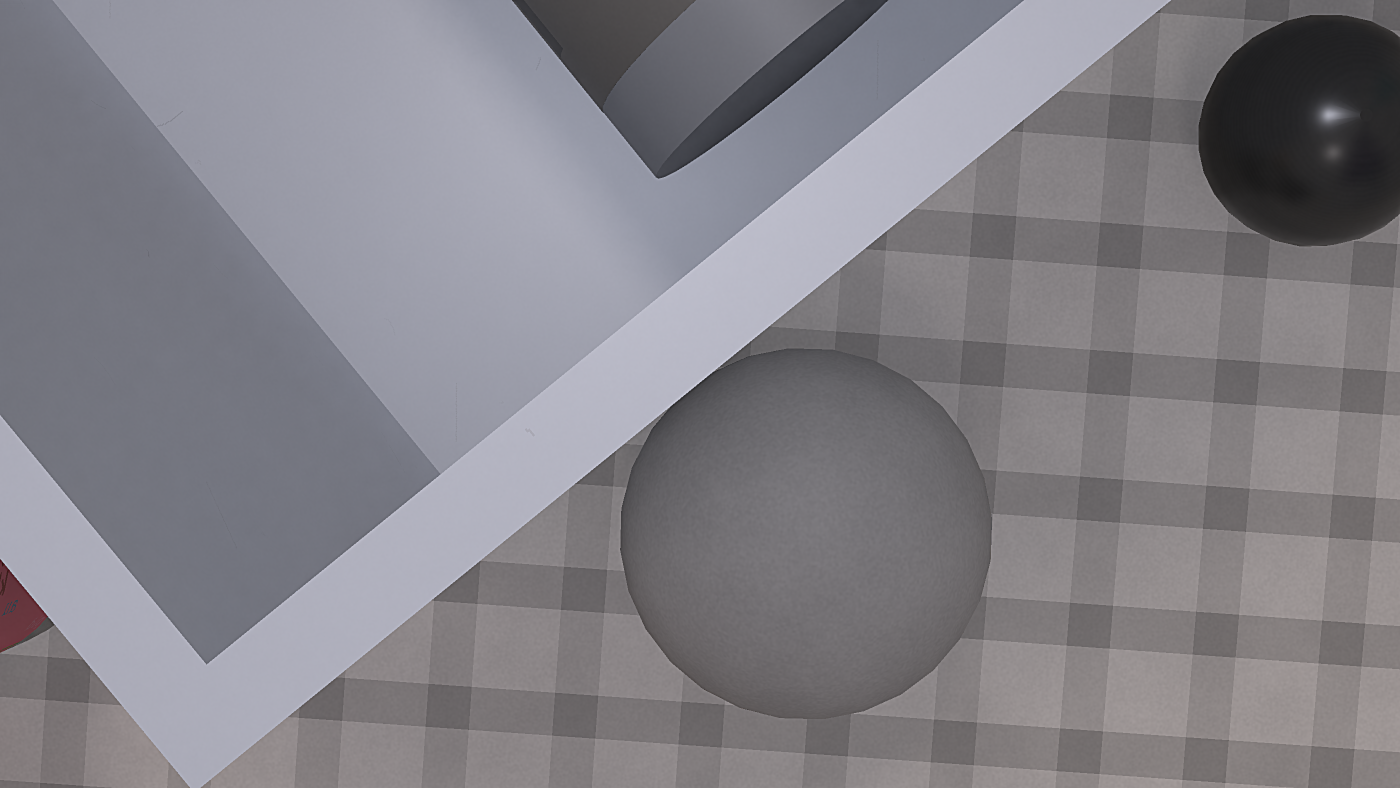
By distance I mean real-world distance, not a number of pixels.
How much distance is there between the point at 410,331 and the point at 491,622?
6.1 centimetres

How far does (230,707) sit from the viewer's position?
0.499 feet

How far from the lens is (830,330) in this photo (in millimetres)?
321

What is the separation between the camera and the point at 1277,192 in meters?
0.287

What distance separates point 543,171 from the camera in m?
0.317

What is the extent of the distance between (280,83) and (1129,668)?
0.206 m

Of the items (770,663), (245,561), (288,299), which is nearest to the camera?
(245,561)

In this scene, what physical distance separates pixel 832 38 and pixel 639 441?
8.8 cm

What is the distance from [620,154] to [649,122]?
0.048 m

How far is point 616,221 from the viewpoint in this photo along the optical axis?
1.041 ft

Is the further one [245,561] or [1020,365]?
[1020,365]

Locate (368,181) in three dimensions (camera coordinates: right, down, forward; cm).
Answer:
(-6.6, -4.2, 31.7)

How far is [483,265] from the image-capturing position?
31.7cm

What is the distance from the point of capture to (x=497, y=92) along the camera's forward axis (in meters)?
0.317

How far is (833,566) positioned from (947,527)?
0.072 feet

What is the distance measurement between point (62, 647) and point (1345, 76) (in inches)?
10.52

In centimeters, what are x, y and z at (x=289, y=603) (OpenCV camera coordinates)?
(-3.9, 2.0, 15.2)

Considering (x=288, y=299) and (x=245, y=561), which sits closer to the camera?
(x=245, y=561)

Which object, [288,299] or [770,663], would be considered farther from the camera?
[288,299]

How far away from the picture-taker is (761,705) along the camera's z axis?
10.79 inches

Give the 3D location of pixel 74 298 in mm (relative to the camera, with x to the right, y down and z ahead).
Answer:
(-76, -12, 195)

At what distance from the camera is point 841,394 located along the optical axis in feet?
0.877

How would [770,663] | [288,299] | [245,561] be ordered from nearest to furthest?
[245,561] → [770,663] → [288,299]
